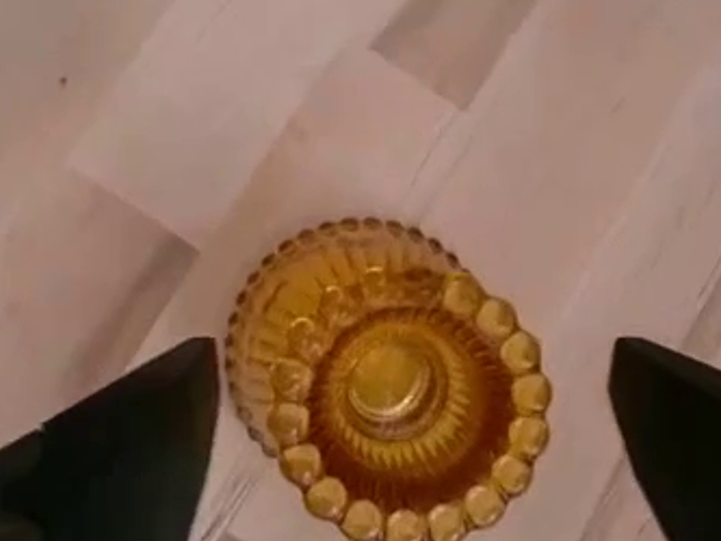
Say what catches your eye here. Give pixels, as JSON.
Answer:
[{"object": "amber glass holder", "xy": [388, 379]}]

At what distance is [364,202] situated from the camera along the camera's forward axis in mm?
194

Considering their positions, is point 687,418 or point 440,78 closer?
point 687,418

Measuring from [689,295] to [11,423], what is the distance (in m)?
0.185

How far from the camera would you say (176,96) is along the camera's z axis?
190 millimetres

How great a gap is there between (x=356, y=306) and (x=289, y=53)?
0.375 ft

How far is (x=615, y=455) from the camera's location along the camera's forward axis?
7.77 inches

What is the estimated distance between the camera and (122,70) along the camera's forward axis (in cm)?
18.8

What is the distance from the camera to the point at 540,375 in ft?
0.334

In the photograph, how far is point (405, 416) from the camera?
104 millimetres

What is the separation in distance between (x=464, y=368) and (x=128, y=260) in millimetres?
113

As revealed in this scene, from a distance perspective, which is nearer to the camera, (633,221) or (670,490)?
(670,490)

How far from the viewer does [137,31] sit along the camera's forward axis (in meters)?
0.189

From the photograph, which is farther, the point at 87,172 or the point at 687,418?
the point at 87,172

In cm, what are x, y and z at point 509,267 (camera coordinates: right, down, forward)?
(4.1, -0.1, 19.7)

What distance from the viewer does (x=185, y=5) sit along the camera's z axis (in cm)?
19.1

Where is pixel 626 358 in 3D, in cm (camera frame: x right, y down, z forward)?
(3.8, 1.3, 10.4)
